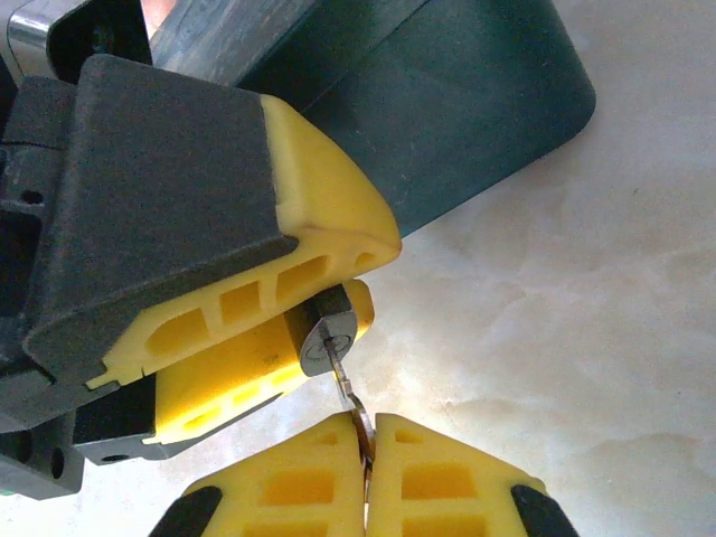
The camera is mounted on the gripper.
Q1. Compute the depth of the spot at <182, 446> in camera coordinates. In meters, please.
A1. ~0.107 m.

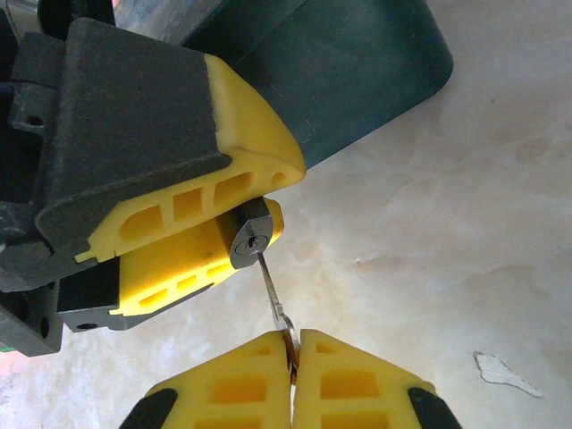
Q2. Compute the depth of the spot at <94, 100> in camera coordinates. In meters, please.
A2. ~0.073 m.

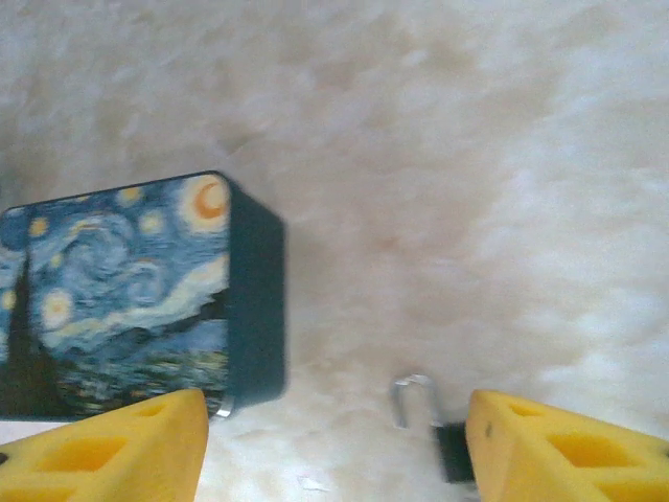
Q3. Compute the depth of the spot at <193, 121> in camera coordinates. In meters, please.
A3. ~0.328 m.

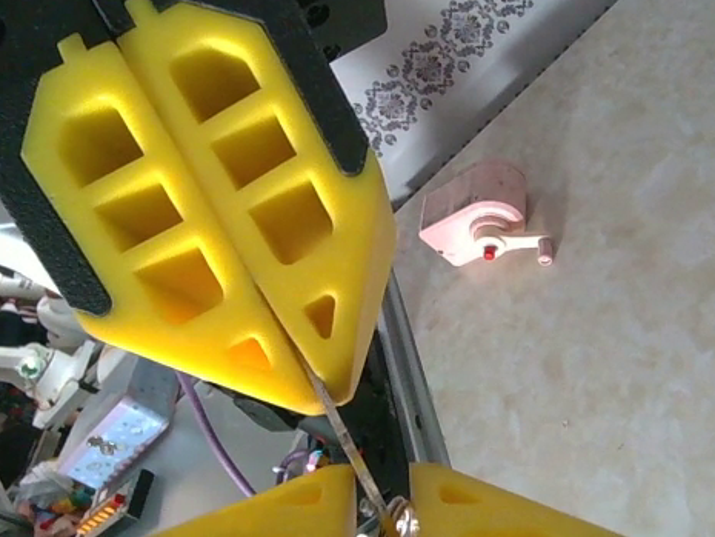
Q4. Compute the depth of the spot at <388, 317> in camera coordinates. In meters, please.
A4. ~0.582 m.

